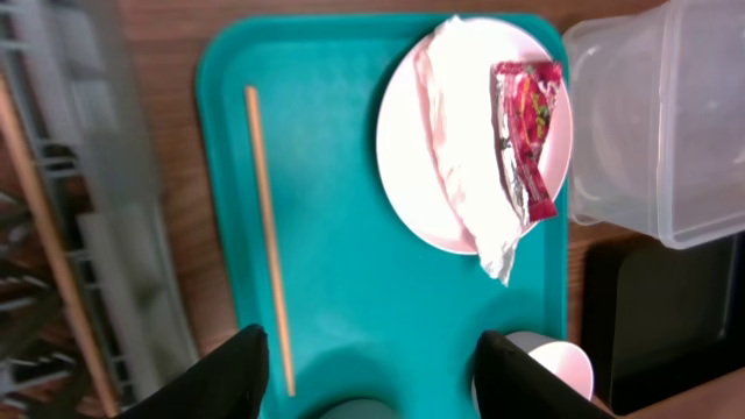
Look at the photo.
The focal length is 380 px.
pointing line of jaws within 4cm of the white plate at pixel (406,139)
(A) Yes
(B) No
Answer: (A) Yes
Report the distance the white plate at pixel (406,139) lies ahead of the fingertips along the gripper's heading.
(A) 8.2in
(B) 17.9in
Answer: (A) 8.2in
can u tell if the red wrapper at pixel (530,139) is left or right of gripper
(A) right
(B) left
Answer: (A) right
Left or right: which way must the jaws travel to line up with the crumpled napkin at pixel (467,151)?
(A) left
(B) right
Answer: (B) right
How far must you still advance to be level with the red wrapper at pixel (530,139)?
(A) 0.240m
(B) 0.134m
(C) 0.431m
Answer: (A) 0.240m
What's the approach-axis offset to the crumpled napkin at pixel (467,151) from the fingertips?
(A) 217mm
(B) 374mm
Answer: (A) 217mm
